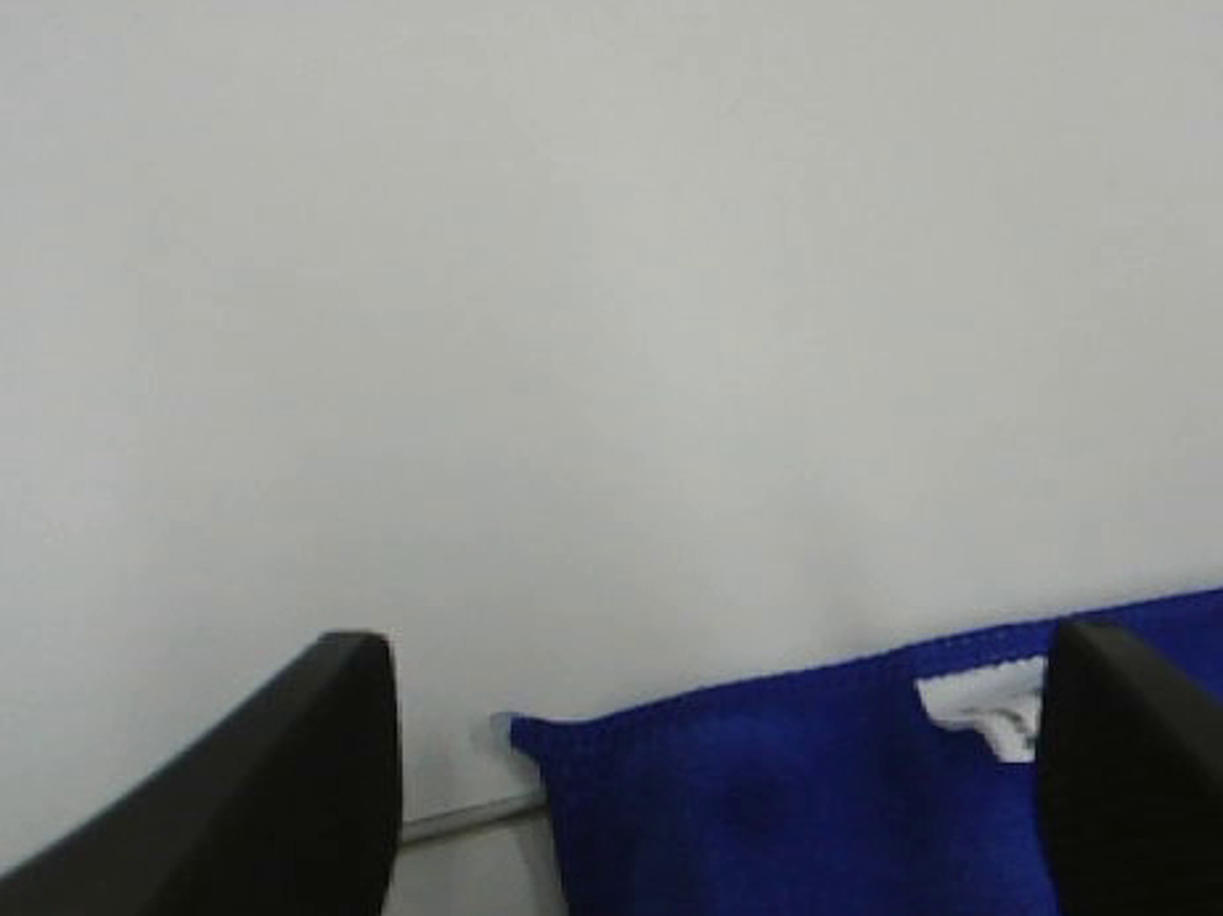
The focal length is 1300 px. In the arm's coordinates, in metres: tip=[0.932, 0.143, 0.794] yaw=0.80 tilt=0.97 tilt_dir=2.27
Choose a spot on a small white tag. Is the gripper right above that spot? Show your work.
Small white tag: at (983, 710)
Going straight down, the gripper lands at: (616, 909)
Offset right in the image ≈ 0.057 m
Offset up in the image ≈ 0.032 m
Image right, in the arm's axes = (cos(yaw), sin(yaw)) = (cos(0.80), sin(0.80)) = (0.697, 0.717)
Image up, in the arm's axes = (-sin(yaw), cos(yaw)) = (-0.717, 0.697)
Move = offset right × image right + offset up × image up = 0.057 × (0.697, 0.717) + 0.032 × (-0.717, 0.697) = (0.017, 0.063) m
Goal = tip + move = (0.932, 0.143) + (0.017, 0.063) = (0.949, 0.206) m
Distance to move = √(0.017² + 0.063²) = 0.065 m
Lined up (within 0.02 m)? 0.065 ≥ 0.02, so no
